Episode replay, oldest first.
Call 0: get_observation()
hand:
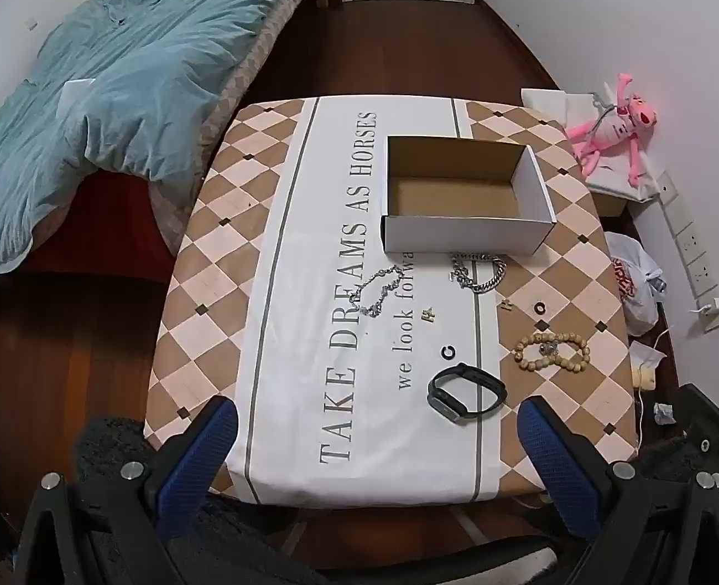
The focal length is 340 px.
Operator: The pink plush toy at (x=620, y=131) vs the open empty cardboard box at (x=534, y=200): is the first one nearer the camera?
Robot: no
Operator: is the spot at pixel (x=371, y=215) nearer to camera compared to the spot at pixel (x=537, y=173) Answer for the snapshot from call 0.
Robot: no
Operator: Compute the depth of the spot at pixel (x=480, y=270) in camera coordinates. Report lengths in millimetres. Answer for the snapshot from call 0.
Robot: 366
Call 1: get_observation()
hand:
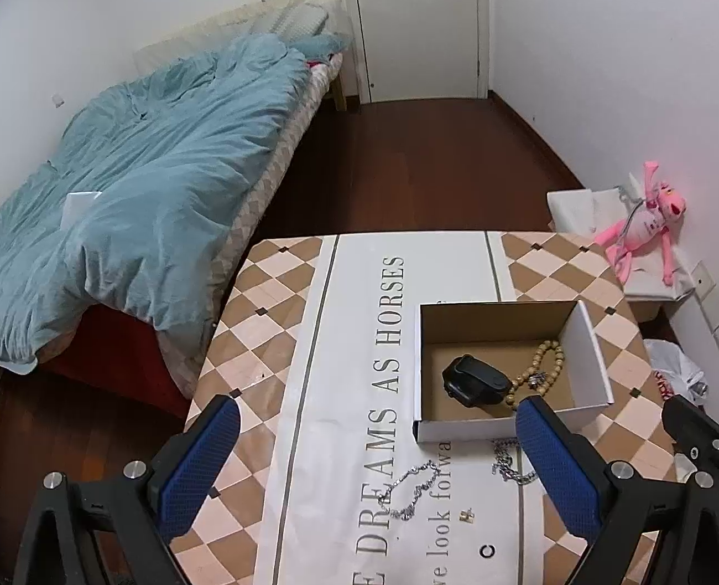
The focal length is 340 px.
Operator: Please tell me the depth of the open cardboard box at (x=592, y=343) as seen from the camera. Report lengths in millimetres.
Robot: 269
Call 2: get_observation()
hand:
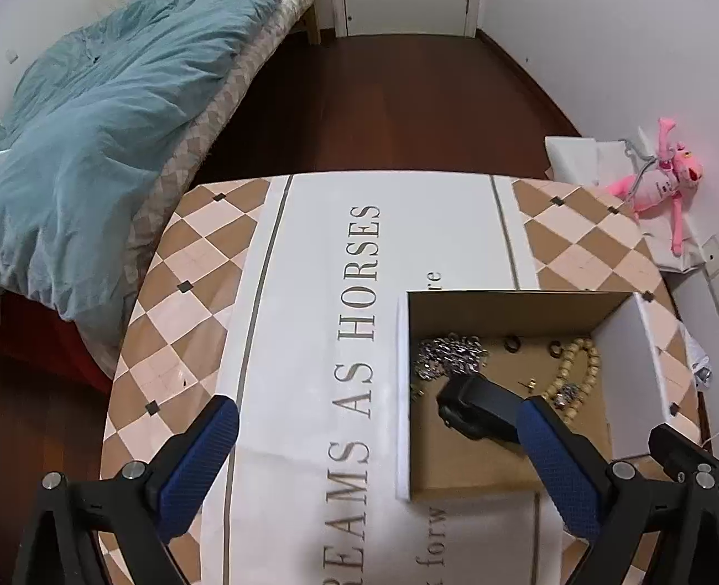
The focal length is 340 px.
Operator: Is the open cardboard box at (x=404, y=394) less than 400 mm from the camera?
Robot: yes
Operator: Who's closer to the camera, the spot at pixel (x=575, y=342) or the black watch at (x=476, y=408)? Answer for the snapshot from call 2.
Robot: black watch at (x=476, y=408)
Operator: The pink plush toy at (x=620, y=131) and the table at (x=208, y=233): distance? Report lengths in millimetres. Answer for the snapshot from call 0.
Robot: 1044
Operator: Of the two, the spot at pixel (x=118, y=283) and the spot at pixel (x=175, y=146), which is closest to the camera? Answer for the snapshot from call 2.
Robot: spot at pixel (x=118, y=283)
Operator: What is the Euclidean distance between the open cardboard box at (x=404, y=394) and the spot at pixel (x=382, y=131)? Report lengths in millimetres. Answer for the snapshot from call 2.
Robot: 1178
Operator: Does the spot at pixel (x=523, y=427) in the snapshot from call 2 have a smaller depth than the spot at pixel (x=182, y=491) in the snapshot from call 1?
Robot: no
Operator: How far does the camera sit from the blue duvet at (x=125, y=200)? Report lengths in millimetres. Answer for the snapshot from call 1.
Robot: 415
